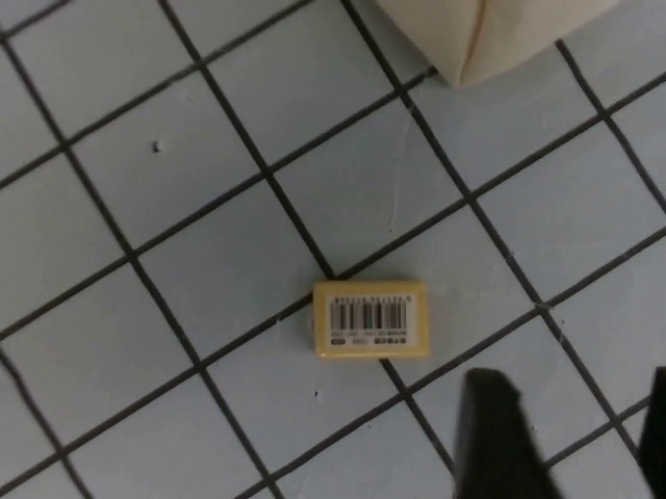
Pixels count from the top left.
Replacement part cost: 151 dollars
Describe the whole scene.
A pale, tiled-looking surface with dark grid lines fills the view, and a small yellow block with a barcode label rests near the middle. Part of a cream-colored object shows at the top edge. Blurry dark gripper fingers reach in at the lower right.
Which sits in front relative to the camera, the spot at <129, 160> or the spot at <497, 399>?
spot at <497, 399>
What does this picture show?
A small yellow block with a barcode label lies on a pale surface marked with a grid of dark lines.
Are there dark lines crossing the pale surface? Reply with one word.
Yes
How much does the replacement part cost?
The replacement part costs 151 dollars.
